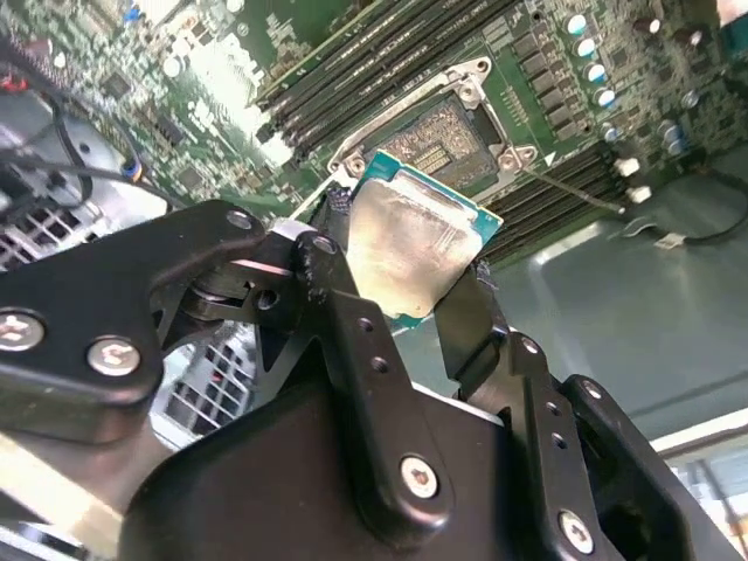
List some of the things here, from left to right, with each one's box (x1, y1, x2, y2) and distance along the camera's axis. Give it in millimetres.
1. green motherboard: [0, 0, 748, 220]; 246 mm
2. black cable: [0, 152, 186, 209]; 245 mm
3. black cable: [4, 61, 143, 166]; 237 mm
4. black cable: [47, 99, 94, 209]; 262 mm
5. black cable: [619, 168, 748, 247]; 236 mm

